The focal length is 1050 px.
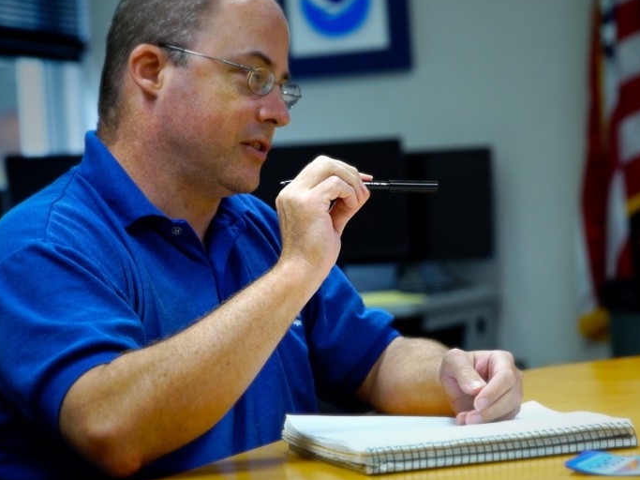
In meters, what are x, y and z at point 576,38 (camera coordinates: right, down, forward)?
(0.95, -0.75, 3.85)

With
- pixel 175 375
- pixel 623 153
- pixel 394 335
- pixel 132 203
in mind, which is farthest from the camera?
pixel 623 153

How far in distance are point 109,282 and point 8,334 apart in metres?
0.14

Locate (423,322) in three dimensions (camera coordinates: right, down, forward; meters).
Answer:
(0.35, 0.28, 3.55)

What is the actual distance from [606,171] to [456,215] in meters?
0.57

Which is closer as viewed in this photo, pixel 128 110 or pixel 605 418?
pixel 605 418

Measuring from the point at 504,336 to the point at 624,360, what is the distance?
90.5 inches

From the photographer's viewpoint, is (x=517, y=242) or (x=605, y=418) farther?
(x=517, y=242)

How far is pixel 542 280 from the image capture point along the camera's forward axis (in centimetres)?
396

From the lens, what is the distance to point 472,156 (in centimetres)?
387

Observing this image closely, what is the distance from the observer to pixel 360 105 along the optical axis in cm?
424

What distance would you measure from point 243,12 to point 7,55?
10.3 feet

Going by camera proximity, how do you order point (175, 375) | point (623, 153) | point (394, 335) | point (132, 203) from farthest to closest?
point (623, 153)
point (394, 335)
point (132, 203)
point (175, 375)

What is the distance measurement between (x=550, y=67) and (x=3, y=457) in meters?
3.04

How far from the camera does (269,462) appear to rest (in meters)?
1.17

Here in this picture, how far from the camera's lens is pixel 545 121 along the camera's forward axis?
12.8 feet

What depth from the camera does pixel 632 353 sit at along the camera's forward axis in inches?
134

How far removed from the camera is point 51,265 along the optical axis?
1.22 m

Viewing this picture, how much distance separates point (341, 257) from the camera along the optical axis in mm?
3693

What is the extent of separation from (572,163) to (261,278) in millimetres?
2841

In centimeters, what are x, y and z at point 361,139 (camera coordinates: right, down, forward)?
(15, -37, 389)

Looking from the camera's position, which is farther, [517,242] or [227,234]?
[517,242]

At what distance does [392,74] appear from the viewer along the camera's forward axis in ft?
13.7
